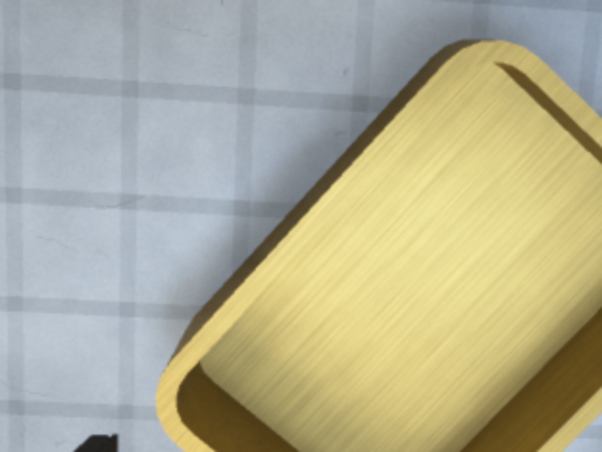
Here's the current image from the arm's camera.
Operator: the tray at column 439, row 318 further than 0.5 m from cam
Format: JSON
Robot: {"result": false}
Operator: For this image, determine the depth of the point at column 420, row 439. Answer in m. Format: JSON
Robot: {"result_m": 0.299}
Operator: How far back from the lens is the point at column 587, row 264? Answer in m. Format: JSON
Robot: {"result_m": 0.283}
